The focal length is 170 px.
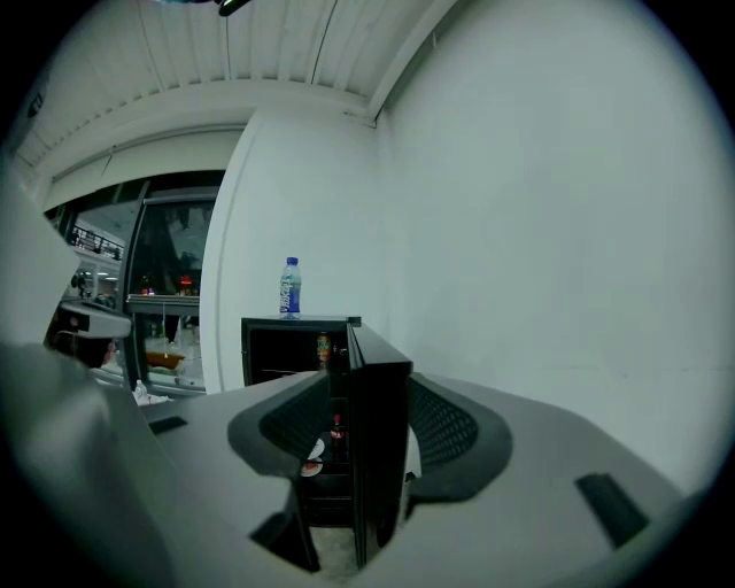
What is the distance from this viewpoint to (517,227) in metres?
0.379

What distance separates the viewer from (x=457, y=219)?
58.2cm

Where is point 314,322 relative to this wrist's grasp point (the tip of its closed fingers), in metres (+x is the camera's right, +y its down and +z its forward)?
(-0.161, 0.045, 0.400)

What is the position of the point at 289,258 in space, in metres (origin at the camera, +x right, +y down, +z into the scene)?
(-0.276, -0.107, 0.565)

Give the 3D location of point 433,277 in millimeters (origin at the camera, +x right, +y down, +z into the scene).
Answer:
(270, -53, 706)

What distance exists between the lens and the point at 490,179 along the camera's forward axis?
435mm

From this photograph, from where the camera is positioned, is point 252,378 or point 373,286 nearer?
point 252,378

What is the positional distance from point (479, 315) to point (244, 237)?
1123 millimetres

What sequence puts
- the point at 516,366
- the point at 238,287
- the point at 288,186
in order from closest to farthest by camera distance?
the point at 516,366 < the point at 238,287 < the point at 288,186

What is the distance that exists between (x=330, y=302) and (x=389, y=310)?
32.5 centimetres

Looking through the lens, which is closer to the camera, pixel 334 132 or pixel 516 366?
pixel 516 366

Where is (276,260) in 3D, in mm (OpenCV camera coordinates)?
(-490, -156, 839)

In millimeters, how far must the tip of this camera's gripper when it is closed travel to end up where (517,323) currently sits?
491

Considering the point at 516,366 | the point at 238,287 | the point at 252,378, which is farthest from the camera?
the point at 238,287

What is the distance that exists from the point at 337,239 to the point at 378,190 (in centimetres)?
49.3

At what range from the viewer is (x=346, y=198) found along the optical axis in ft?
3.333

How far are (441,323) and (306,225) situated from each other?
2.798ft

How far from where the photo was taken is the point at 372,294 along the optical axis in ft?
3.306

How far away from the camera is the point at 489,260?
18.45 inches

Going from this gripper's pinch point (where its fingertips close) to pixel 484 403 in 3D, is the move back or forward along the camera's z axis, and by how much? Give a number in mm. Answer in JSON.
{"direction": "back", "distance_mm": 58}

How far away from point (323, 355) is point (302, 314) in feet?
1.013

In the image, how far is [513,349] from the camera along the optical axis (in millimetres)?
381

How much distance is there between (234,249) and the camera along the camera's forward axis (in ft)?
2.508

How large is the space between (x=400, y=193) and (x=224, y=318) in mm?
1187

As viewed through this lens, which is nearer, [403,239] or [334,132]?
[403,239]

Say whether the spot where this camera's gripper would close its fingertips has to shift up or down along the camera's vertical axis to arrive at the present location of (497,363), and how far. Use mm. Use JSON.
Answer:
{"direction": "down", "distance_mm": 165}

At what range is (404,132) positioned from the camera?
2.923 feet
